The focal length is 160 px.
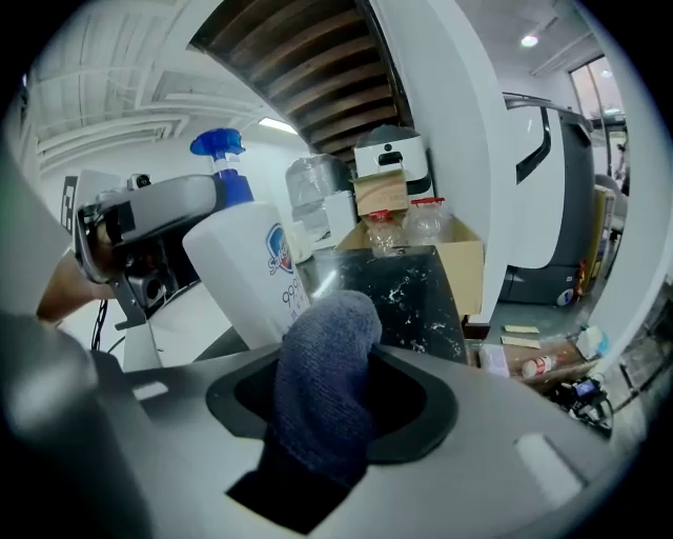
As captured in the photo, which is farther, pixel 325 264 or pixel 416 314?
pixel 325 264

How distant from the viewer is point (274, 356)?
79mm

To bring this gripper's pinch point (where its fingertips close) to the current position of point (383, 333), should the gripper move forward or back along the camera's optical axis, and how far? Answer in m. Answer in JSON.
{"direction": "forward", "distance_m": 0.044}

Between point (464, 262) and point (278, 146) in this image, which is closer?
point (464, 262)

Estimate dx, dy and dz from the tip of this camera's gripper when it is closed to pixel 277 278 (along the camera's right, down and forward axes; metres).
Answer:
(-0.029, -0.044, -0.007)

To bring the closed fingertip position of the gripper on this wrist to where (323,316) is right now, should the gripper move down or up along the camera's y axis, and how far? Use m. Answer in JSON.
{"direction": "up", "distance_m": 0.025}

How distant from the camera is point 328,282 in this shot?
0.271m

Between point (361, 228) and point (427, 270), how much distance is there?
0.771m

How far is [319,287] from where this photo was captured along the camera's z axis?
0.263m

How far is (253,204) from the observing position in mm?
89

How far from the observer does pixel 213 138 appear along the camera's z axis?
72mm

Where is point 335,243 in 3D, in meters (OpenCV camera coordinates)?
(0.021, -0.147, 1.081)

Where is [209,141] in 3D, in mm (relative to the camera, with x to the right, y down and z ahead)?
(-81, -82, 73)

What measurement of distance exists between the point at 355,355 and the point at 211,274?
90mm

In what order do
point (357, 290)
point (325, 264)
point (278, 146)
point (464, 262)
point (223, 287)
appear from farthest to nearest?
point (278, 146) > point (464, 262) > point (325, 264) > point (357, 290) > point (223, 287)

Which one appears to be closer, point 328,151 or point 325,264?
point 325,264

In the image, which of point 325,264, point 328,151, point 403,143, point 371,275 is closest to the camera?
point 371,275

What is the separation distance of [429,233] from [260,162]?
3134mm

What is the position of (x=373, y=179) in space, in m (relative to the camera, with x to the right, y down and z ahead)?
(0.243, -0.509, 0.861)

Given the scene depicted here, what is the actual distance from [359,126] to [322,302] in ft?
7.525

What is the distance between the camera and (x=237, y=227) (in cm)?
7.6

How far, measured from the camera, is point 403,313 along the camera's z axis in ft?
0.547

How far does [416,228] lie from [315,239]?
0.671m

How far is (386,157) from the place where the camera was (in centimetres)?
91.2

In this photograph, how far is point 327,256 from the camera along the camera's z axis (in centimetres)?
39.1

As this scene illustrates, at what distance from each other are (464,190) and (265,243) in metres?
0.803

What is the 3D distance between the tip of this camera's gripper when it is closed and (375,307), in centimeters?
10.1
